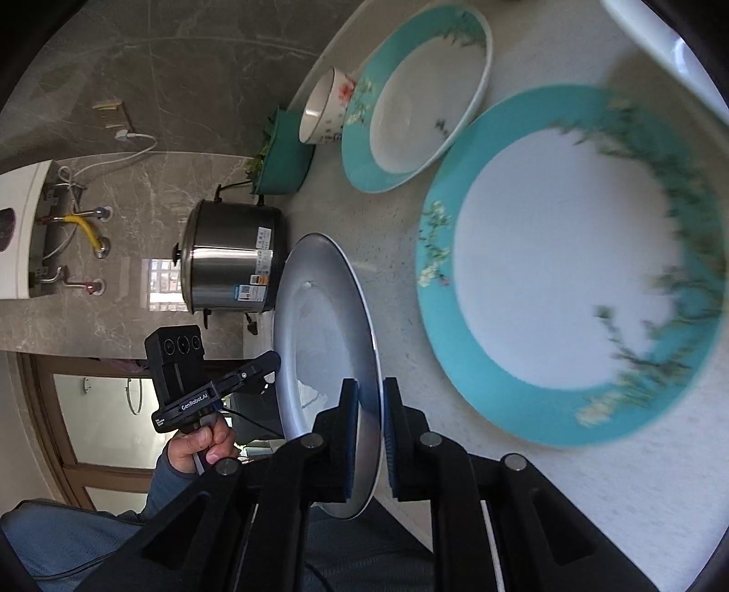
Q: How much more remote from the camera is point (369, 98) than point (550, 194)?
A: 12.4 cm
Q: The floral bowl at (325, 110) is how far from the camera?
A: 22.6 cm
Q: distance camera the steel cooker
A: 41.7 cm
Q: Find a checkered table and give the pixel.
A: I'd need a view that shows the checkered table, and this one doesn't.
